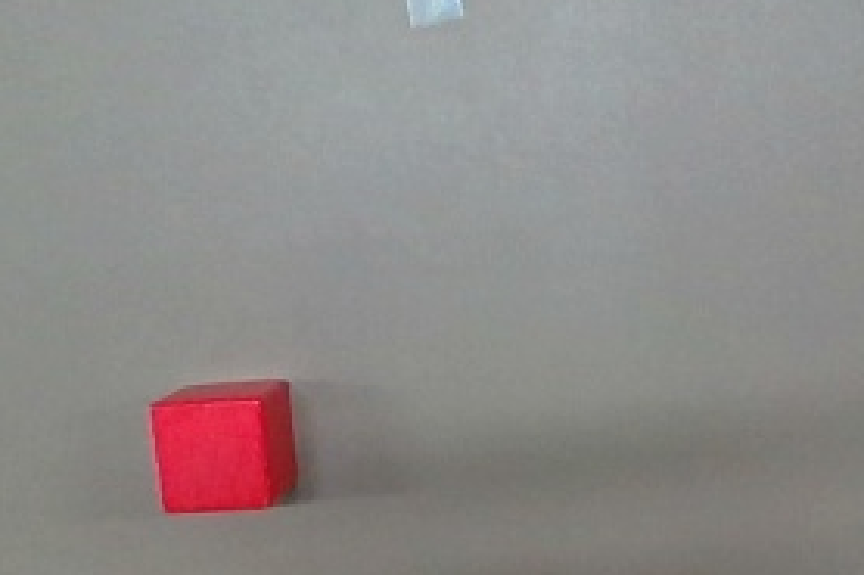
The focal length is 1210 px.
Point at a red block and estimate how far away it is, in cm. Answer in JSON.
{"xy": [225, 455], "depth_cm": 50.6}
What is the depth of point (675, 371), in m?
0.550
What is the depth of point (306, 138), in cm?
53.7
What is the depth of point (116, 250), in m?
0.545
